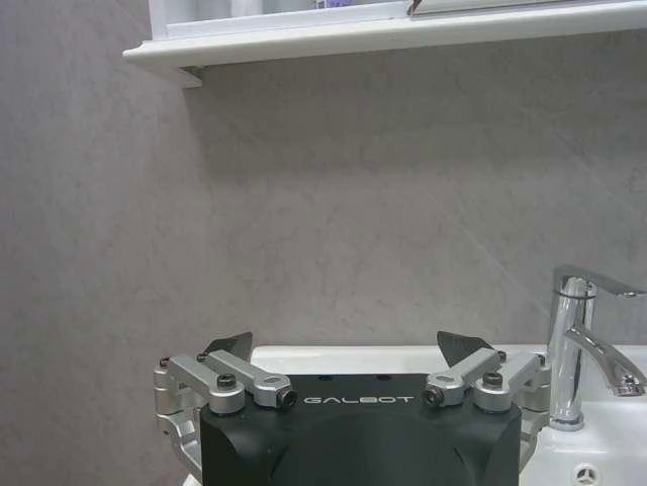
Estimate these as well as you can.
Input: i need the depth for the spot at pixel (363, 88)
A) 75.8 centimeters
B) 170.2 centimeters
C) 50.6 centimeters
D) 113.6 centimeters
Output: C)
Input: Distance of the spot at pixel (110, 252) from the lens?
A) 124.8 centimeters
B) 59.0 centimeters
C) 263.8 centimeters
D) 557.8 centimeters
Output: B)
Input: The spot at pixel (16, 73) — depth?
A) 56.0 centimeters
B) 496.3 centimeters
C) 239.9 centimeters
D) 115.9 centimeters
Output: A)
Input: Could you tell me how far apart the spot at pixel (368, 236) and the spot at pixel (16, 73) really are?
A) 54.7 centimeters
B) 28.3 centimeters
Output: A)
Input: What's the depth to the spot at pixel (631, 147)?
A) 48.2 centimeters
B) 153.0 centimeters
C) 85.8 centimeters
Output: A)
